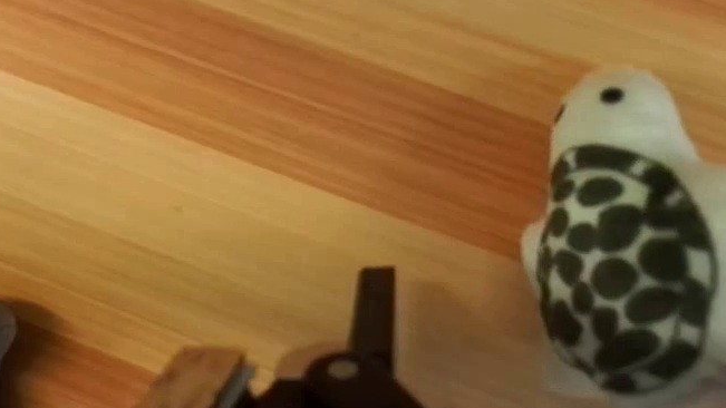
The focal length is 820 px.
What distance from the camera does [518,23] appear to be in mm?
177

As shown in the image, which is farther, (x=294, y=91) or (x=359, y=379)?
(x=294, y=91)

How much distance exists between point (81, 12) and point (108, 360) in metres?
0.09

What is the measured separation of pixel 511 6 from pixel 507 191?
0.135 ft

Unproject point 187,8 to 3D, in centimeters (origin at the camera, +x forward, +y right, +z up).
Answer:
(19.6, -4.0, 4.5)

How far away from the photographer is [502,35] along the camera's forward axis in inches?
7.04

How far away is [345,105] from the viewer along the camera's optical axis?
191mm

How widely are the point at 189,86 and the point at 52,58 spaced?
0.04 meters

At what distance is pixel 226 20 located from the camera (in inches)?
7.63

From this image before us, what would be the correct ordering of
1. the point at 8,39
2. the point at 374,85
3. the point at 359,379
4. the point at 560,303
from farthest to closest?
1. the point at 8,39
2. the point at 374,85
3. the point at 560,303
4. the point at 359,379

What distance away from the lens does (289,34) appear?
0.626 feet

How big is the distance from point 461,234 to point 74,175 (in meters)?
0.10

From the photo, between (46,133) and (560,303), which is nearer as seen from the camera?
(560,303)

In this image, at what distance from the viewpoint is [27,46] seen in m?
0.21

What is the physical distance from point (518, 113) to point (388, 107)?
3.0 centimetres

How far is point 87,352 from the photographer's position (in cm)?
22.0

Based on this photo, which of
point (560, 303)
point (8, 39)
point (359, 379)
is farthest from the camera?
point (8, 39)

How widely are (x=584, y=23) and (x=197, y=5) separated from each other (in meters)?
0.09

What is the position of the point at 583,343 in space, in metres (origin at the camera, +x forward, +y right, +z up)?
(0.138, 0.038, -0.024)

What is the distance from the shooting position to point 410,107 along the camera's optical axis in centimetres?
18.7

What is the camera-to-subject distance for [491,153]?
0.606 ft

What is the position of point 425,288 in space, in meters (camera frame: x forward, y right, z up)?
(0.194, 0.015, -0.020)
